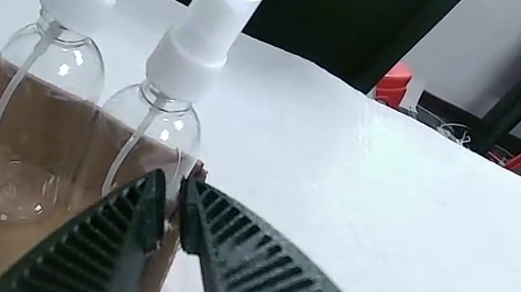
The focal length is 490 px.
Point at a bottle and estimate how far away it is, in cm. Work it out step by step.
Position in the image: (51, 64)
Opposite edges: (4, 48), (104, 80)
Size in the image = sqrt((104 - 4)^2 + (80 - 48)^2) = 105 px
True size ≈ 4.2 cm
Distance from the camera = focal length * true size / size in the image = 490 * 4.2 / 105 = 19.6 cm
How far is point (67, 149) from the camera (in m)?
0.232
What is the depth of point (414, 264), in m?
0.336
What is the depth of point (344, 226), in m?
0.336
